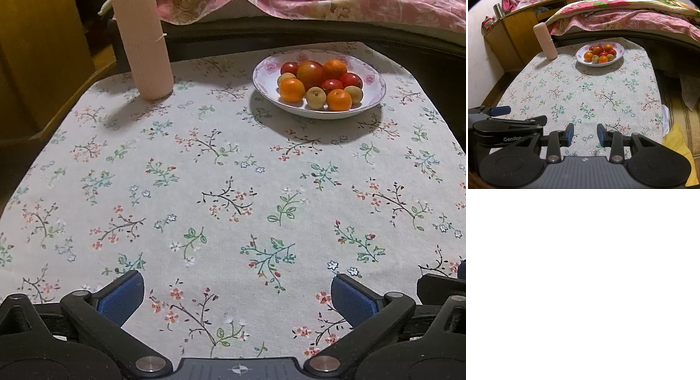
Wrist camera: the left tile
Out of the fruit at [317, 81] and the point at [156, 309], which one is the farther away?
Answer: the fruit at [317, 81]
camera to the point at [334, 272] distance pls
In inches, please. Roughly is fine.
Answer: roughly 9 inches
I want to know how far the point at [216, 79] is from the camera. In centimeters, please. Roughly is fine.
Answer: roughly 44 centimeters
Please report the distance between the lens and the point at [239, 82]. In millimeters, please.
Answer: roughly 429 millimeters
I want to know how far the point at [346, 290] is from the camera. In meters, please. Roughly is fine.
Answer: roughly 0.12 meters
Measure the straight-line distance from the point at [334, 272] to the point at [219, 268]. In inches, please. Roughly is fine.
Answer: roughly 4 inches
